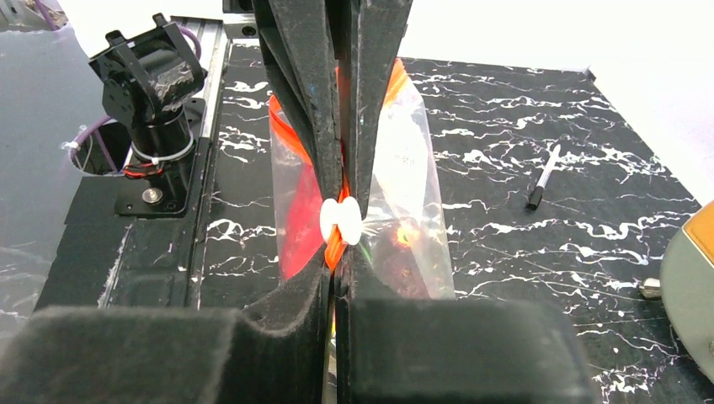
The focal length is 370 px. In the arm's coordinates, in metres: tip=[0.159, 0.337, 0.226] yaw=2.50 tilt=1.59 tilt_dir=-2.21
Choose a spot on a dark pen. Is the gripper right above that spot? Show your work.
Dark pen: at (536, 195)
Going straight down, the gripper lands at: (337, 247)
Offset right in the picture ≈ 0.287 m
Offset up in the picture ≈ 0.236 m
Picture right, in the arm's axes = (cos(yaw), sin(yaw)) = (cos(2.50), sin(2.50)) = (-0.801, 0.598)
Picture up, in the arm's axes = (-sin(yaw), cos(yaw)) = (-0.598, -0.801)
Move = offset right · picture right + offset up · picture up = 0.287 · (-0.801, 0.598) + 0.236 · (-0.598, -0.801) = (-0.371, -0.017) m
Goal = tip + move = (0.159, 0.337) + (-0.371, -0.017) = (-0.212, 0.320) m
Length of the move = √((-0.371)² + (-0.017)²) = 0.371 m
Lined up (within 0.02 m)? 0.371 ≥ 0.02, so no
